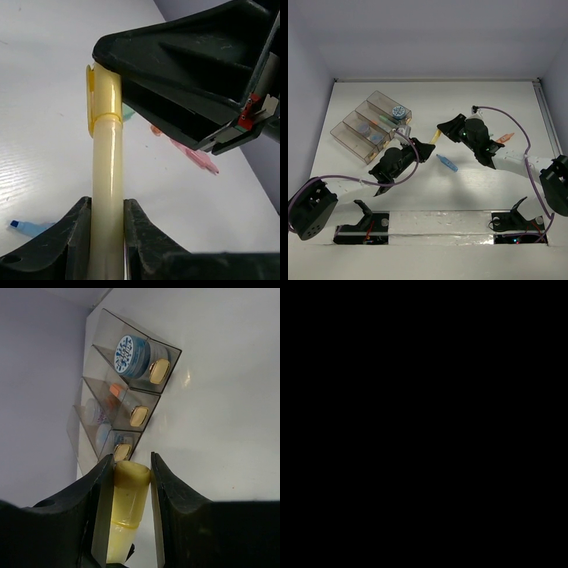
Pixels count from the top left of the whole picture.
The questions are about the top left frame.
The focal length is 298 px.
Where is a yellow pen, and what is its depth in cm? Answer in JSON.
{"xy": [106, 174], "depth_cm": 13.6}
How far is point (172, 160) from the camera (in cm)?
46.5
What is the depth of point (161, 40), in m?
0.153
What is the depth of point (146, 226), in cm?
10.2
